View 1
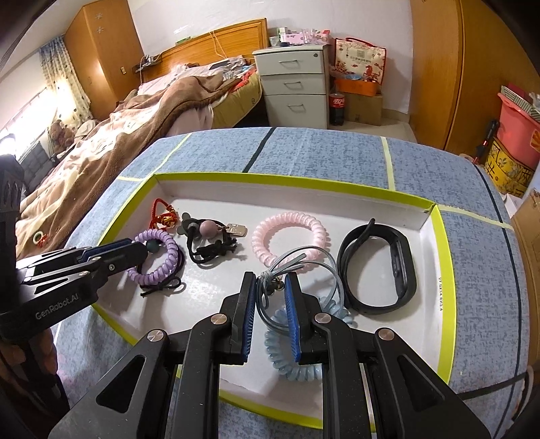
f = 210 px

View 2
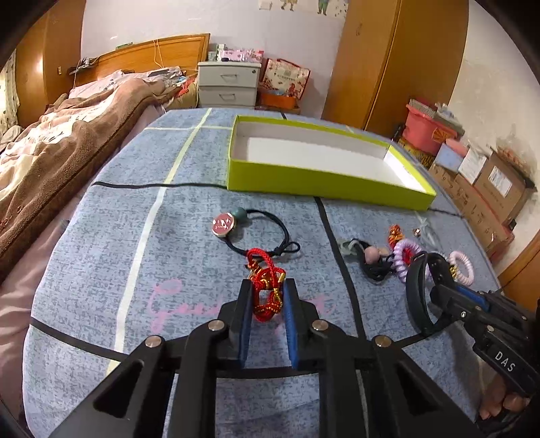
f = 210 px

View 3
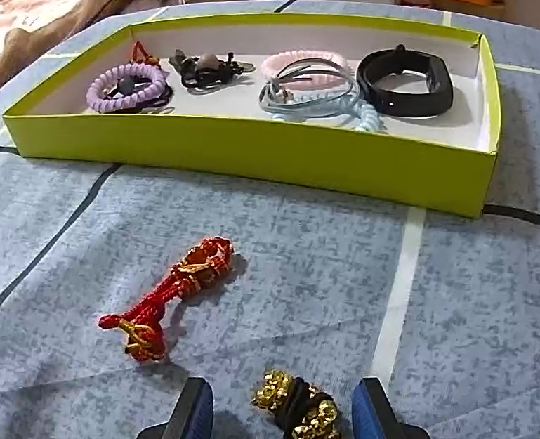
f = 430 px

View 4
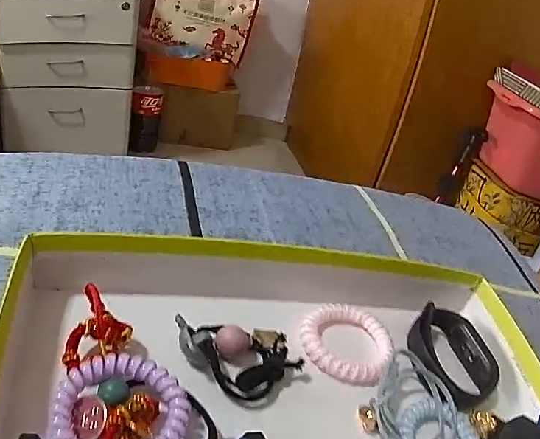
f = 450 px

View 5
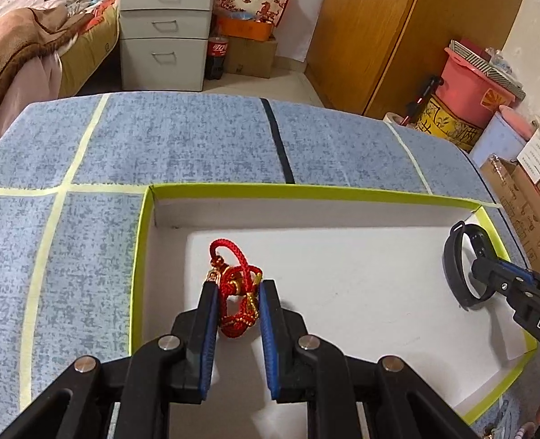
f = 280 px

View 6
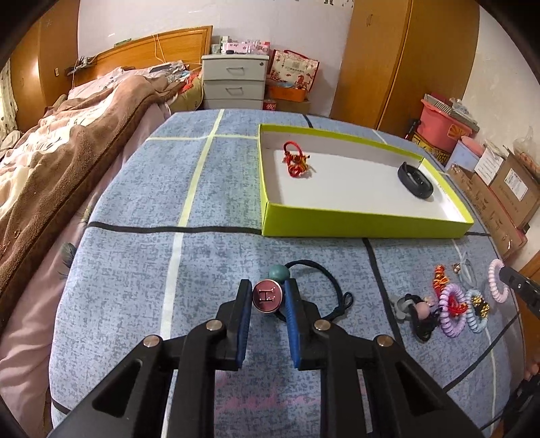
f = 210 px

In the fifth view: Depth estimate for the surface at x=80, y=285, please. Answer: From where the picture was taken, the surface at x=80, y=285 is about 11.4 cm away.
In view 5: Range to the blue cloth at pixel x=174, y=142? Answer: In camera coordinates, the blue cloth at pixel x=174, y=142 has a depth of 19.1 cm.
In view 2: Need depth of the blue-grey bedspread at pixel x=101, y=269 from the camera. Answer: The z-distance from the camera to the blue-grey bedspread at pixel x=101, y=269 is 11.6 cm.
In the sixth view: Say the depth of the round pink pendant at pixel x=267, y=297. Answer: The estimated depth of the round pink pendant at pixel x=267, y=297 from the camera is 12.1 cm.
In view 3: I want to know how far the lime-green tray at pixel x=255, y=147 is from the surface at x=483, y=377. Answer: Between the lime-green tray at pixel x=255, y=147 and the surface at x=483, y=377, the distance is 12.5 cm.
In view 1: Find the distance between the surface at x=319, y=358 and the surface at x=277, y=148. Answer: The straight-line distance between the surface at x=319, y=358 and the surface at x=277, y=148 is 22.6 cm.
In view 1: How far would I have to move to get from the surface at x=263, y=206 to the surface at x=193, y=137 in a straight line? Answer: Going straight from the surface at x=263, y=206 to the surface at x=193, y=137 covers 22.1 cm.
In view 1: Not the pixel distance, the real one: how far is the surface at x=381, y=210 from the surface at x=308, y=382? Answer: The distance from the surface at x=381, y=210 to the surface at x=308, y=382 is 12.9 cm.
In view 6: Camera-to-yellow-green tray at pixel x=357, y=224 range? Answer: The camera's distance to the yellow-green tray at pixel x=357, y=224 comes out to 15.1 cm.
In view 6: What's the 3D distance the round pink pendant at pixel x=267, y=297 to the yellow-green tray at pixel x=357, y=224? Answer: A straight line from the round pink pendant at pixel x=267, y=297 to the yellow-green tray at pixel x=357, y=224 would be 8.9 cm long.
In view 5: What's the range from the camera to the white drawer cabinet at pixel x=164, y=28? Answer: As far as I can tell, the white drawer cabinet at pixel x=164, y=28 is 86.4 cm from the camera.
